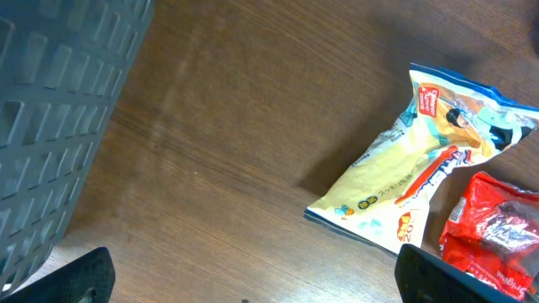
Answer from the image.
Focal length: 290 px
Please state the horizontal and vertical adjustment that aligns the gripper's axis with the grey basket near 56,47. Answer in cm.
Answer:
Move 11.0cm to the left and 5.9cm up.
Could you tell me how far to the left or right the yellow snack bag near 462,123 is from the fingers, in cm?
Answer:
Something like 17.0cm to the right.
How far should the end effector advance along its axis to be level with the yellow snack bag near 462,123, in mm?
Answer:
154mm forward.
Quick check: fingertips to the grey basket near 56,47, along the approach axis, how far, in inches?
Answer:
I'd say 3.9in.
